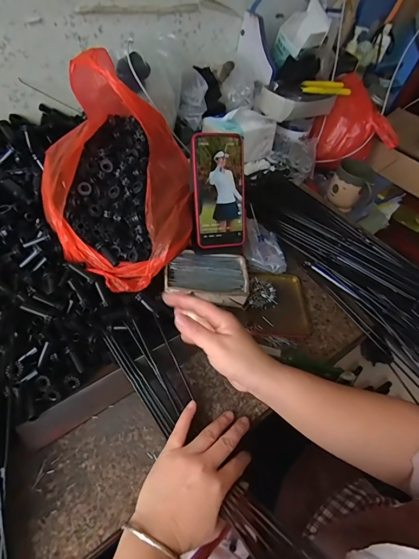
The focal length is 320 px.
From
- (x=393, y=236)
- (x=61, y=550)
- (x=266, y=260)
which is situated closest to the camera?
(x=61, y=550)

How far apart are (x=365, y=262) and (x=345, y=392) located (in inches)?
10.51

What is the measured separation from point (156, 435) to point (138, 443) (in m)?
0.022

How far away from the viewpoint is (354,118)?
0.818 metres

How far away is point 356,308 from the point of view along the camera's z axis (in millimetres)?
538

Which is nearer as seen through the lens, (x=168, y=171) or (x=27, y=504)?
(x=27, y=504)

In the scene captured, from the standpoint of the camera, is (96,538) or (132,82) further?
(132,82)

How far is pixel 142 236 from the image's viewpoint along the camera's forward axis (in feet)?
1.496

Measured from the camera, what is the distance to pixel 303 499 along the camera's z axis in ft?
1.565

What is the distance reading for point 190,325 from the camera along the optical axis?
32.9cm

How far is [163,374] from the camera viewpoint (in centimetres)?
39.4

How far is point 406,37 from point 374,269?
3.395 feet

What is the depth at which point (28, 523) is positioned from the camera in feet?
1.010

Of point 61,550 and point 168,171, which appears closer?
point 61,550

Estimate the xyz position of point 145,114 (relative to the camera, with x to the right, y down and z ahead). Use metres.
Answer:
(-0.087, -0.227, 0.438)

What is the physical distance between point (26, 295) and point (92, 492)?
0.768ft

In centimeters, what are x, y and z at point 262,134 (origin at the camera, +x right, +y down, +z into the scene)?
(12.0, -32.6, 71.5)

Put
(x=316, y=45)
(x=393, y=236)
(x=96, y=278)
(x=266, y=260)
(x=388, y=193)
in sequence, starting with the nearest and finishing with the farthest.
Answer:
1. (x=96, y=278)
2. (x=266, y=260)
3. (x=316, y=45)
4. (x=388, y=193)
5. (x=393, y=236)

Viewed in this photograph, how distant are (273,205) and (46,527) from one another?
56.2 centimetres

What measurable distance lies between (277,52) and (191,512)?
97.2 cm

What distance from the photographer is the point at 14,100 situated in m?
0.586

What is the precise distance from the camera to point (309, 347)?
18.88 inches

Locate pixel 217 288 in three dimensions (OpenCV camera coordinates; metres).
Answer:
(0.013, 0.015, 0.501)
